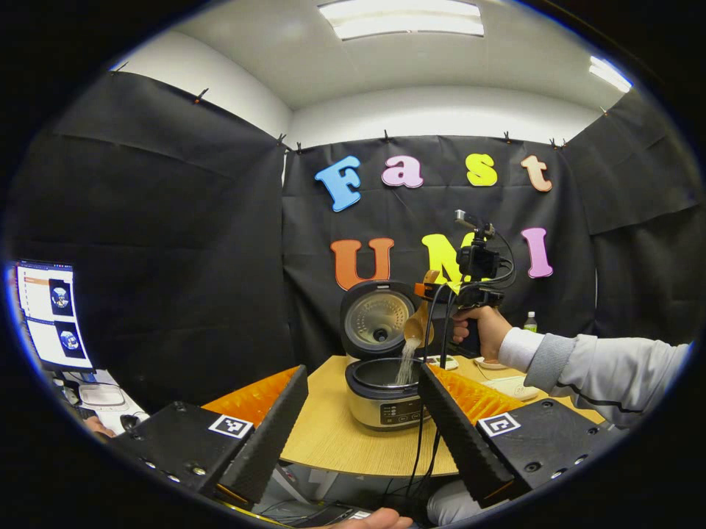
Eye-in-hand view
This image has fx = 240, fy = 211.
Compute the depth of point (267,239) in camera coordinates. (Unit: cm)
The range from the camera to point (267,239) is 110.3 cm.

Compute the depth of point (212,200) in camera coordinates. (Unit: cm)
The range from the camera to point (212,200) is 81.8 cm.

Compute the depth of point (223,194) in camera coordinates. (Unit: cm)
The range from the camera to point (223,194) is 87.0 cm.

Compute the depth of point (415,261) in camera coordinates. (Unit: cm)
The range from the camera to point (415,261) is 110.6 cm.

Compute the depth of point (343,222) in camera coordinates. (Unit: cm)
The range from the camera to point (343,222) is 118.6 cm.

